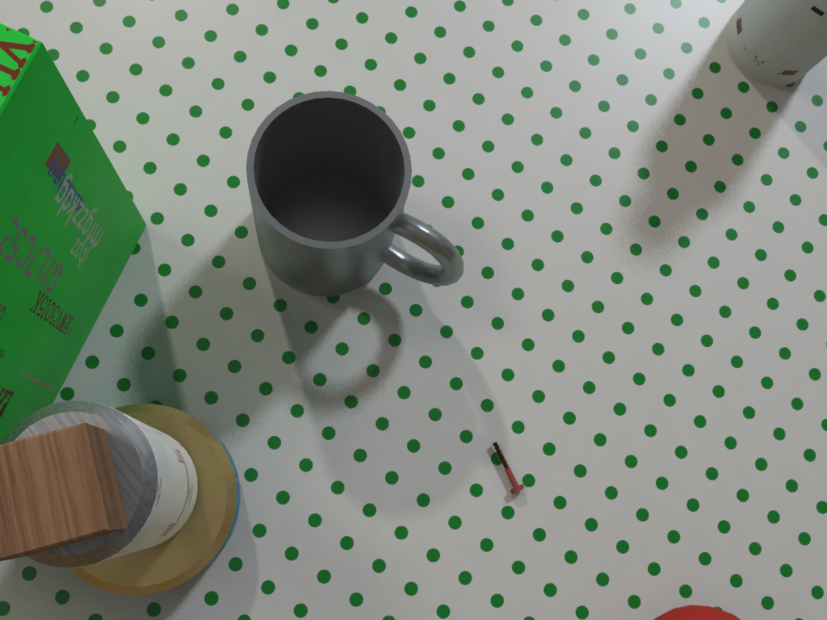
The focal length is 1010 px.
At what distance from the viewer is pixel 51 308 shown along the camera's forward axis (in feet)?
1.394

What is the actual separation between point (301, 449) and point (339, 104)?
0.170m

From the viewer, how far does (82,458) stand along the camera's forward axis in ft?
0.961

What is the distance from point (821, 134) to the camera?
0.560 metres

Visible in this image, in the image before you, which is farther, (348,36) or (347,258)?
(348,36)

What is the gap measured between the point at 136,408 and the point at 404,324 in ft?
0.454

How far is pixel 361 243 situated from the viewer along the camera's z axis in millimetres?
420

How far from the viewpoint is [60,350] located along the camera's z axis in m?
0.463

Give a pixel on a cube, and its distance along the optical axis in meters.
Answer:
(57, 491), 0.290 meters

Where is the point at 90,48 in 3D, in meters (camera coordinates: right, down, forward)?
(-0.167, -0.135, 0.525)

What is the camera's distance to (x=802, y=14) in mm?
494

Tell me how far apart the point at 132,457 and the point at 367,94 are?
0.273 meters

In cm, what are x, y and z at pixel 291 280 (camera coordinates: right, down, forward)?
(-6.0, -1.4, 49.6)

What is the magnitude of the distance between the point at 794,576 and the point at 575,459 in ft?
0.412

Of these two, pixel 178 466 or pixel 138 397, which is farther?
pixel 138 397

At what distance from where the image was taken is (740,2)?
570mm

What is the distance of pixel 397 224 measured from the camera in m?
0.437

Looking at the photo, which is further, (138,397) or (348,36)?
(348,36)
